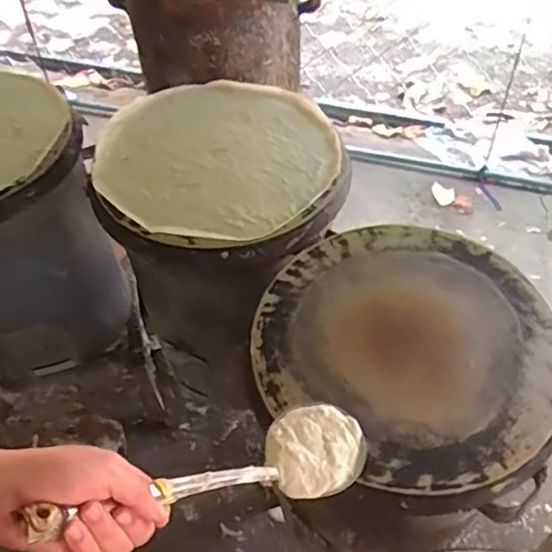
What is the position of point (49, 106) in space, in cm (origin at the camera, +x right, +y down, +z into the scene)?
(-38.2, -28.5, 108.0)

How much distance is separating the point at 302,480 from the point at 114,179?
590 millimetres

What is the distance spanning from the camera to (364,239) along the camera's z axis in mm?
873

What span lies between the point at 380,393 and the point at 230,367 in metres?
0.465

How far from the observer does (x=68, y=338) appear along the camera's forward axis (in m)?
1.292

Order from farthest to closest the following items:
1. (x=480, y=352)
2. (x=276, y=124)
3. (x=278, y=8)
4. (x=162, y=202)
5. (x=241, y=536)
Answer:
(x=241, y=536) → (x=278, y=8) → (x=276, y=124) → (x=162, y=202) → (x=480, y=352)

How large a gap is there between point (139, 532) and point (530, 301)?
0.606 m

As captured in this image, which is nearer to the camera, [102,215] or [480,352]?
[480,352]

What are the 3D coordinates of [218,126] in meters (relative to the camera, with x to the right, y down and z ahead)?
(-0.093, -0.243, 1.028)

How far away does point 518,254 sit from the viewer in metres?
1.969

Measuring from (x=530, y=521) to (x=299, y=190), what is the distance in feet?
3.282

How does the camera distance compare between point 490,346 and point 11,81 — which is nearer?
point 490,346

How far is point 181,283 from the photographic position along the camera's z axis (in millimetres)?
961

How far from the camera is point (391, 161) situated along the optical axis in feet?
7.273

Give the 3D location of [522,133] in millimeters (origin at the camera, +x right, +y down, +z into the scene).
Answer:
(935, -537, 2317)

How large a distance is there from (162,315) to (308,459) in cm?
56.8

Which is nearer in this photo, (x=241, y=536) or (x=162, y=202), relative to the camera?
(x=162, y=202)

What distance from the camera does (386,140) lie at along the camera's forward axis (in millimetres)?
2342

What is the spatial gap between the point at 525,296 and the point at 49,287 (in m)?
0.805

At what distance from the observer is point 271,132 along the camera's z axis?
3.376 ft

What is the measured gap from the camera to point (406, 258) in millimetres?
861

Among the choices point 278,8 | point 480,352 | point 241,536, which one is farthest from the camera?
point 241,536

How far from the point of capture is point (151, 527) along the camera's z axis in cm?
40.2
